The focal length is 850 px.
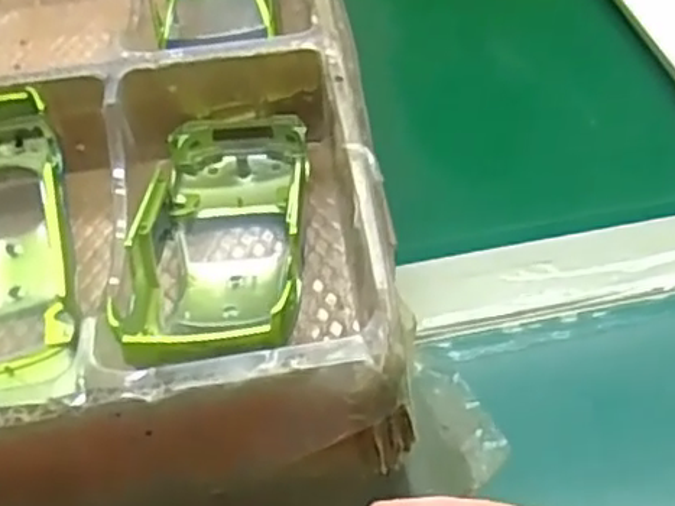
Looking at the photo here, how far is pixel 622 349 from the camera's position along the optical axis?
1.108 feet

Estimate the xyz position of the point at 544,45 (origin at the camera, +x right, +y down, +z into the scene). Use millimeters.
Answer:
(117, -117, 475)

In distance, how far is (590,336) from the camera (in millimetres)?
340

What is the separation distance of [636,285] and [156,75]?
213 mm

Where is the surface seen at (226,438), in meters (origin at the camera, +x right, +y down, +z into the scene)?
(-0.030, 0.050, 0.230)

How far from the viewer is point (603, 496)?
0.30 meters

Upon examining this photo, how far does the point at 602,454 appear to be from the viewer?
31.1cm

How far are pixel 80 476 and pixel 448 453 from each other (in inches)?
4.48

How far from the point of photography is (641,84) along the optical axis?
17.54 inches

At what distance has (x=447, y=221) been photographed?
43.2 centimetres

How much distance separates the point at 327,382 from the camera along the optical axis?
8.73 inches

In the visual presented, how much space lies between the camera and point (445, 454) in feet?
0.89

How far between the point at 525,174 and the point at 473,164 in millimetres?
28

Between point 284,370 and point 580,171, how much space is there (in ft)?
0.85

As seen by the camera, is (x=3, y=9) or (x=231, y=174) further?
(x=3, y=9)

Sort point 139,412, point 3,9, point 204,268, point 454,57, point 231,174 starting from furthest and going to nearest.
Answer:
1. point 454,57
2. point 3,9
3. point 231,174
4. point 204,268
5. point 139,412

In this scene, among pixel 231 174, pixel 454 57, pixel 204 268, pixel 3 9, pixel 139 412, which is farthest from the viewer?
pixel 454 57

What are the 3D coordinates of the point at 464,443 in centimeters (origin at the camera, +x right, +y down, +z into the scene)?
(4.1, 6.1, 27.3)

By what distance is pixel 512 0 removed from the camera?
1.598 feet

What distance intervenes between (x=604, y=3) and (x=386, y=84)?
0.13 meters

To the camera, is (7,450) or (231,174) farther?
(231,174)

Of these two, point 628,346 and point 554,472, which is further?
point 628,346

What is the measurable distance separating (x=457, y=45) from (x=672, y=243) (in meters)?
0.18
